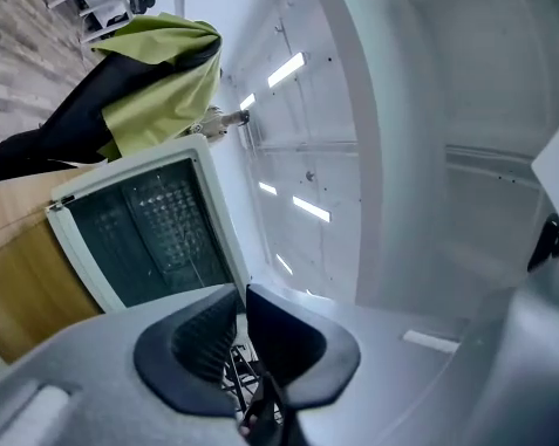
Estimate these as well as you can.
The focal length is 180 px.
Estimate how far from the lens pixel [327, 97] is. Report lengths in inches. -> 100.2in
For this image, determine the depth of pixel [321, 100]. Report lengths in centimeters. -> 266.6cm
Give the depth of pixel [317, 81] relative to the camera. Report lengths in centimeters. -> 250.1cm
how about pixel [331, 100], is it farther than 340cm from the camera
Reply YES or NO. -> NO
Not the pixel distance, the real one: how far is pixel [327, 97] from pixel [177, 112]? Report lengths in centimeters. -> 290.2cm
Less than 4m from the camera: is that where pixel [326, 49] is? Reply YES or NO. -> YES
